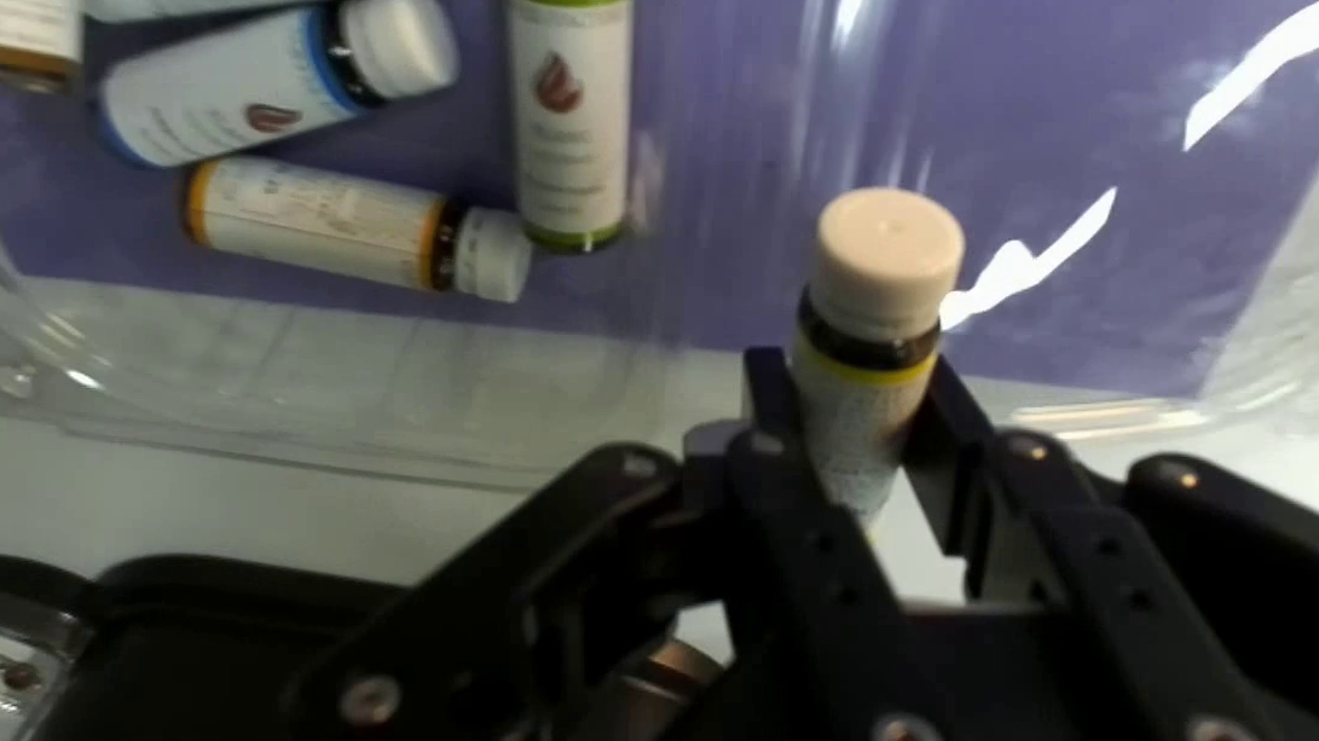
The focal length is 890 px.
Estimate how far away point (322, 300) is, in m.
0.24
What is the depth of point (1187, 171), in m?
0.20
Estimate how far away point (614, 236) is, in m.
0.21
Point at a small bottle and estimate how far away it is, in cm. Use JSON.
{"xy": [273, 77], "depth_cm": 17.7}
